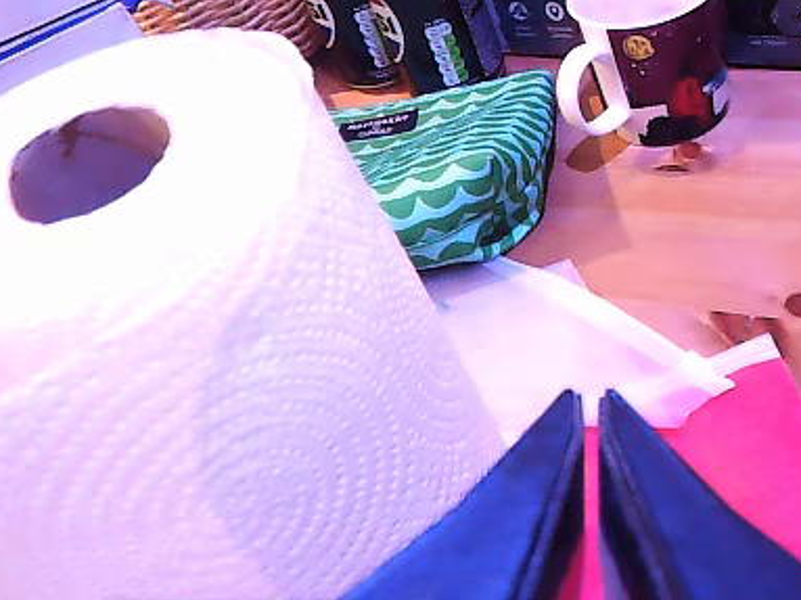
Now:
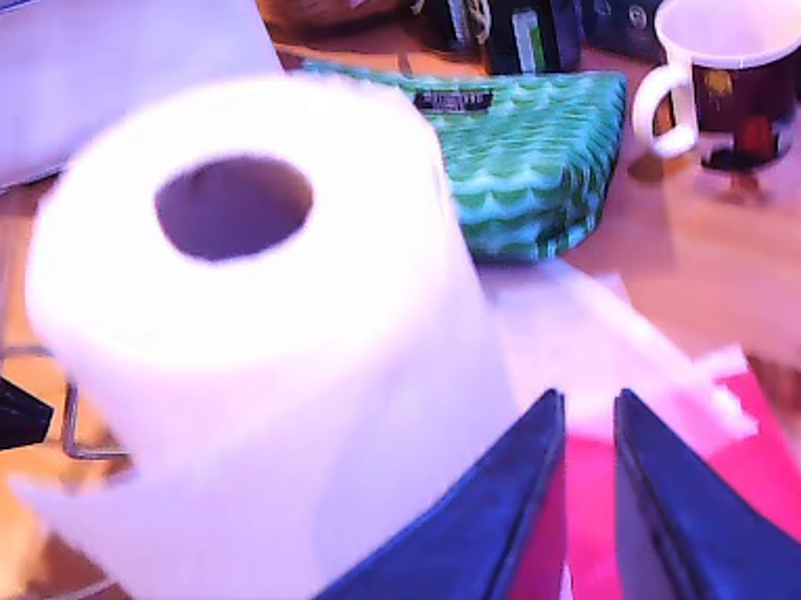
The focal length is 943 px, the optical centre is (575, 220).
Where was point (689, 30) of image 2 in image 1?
[602, 5]
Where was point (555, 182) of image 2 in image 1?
[484, 173]
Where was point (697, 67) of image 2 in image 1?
[613, 33]
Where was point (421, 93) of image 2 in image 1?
[346, 124]
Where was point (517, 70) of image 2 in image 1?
[441, 86]
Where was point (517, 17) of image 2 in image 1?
[430, 31]
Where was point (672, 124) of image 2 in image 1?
[603, 106]
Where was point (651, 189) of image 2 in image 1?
[592, 175]
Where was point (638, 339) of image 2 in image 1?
[597, 319]
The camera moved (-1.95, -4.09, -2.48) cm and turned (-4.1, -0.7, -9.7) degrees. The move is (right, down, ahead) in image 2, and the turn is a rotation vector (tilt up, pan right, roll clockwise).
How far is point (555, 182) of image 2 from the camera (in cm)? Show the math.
Match in image 1: (484, 173)
Lens distortion: small
Without the rotation = (484, 173) rotated by (4.1, 0.7, 9.7) degrees = (510, 92)
Parallax in y = 92 - 182 = -90 px
Pixels from centre = 92 - 220 = -128 px
Depth = (focal length * move down - pixels from centre * move ahead) / parallax = (943 * (-4.09) - (-128) * (-2.48)) / (-90) = (-3856.87 - 317.44) / (-90) = -4174.31 / (-90) = 46.4 cm
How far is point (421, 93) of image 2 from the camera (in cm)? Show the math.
Match in image 1: (346, 124)
Lens distortion: small
Without the rotation = (346, 124) rotated by (4.1, 0.7, 9.7) degrees = (381, 19)
Parallax in y = 19 - 93 = -74 px
Pixels from centre = 19 - 220 = -201 px
Depth = (focal length * move down - pixels from centre * move ahead) / parallax = (943 * (-4.09) - (-201) * (-2.48)) / (-74) = (-3856.87 - 498.48) / (-74) = -4355.35 / (-74) = 58.9 cm
